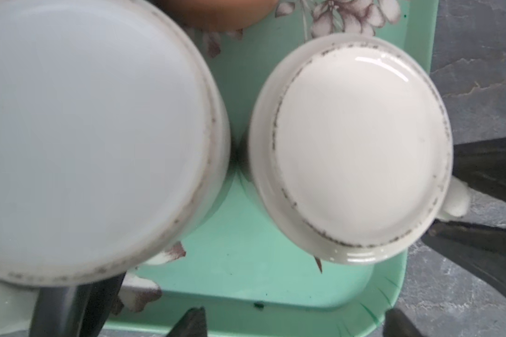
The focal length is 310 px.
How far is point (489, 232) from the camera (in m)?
0.110
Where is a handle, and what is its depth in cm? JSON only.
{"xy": [71, 312], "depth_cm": 10.3}
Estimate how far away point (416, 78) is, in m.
0.116
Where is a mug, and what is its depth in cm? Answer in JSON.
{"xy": [349, 140], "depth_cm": 11.0}
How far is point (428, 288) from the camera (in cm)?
20.9
